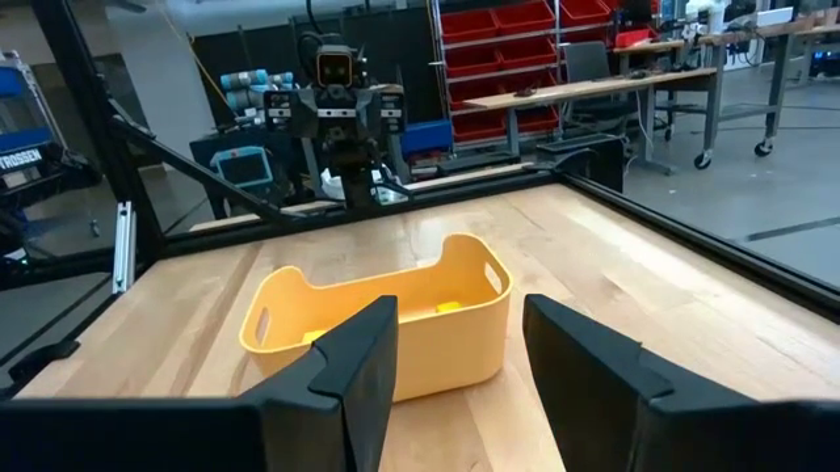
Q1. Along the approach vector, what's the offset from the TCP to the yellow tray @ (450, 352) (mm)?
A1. Approx. 156 millimetres.

